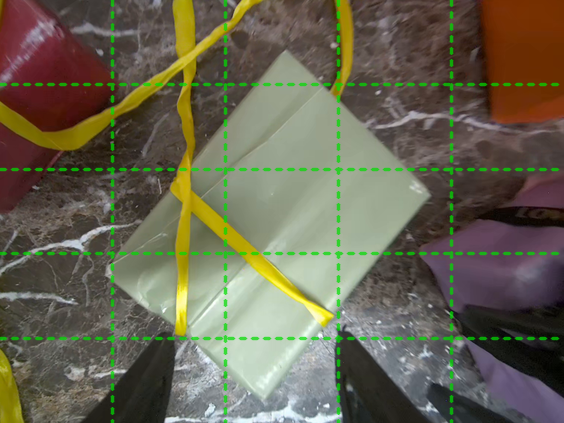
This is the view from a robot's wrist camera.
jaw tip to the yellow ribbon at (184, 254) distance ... 7.0cm.
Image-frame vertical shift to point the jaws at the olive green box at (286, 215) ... Up.
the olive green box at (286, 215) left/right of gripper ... Right.
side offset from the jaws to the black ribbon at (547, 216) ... Right: 21.7cm.
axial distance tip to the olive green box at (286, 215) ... 7.6cm.
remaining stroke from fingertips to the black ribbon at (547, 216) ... 9.8cm.
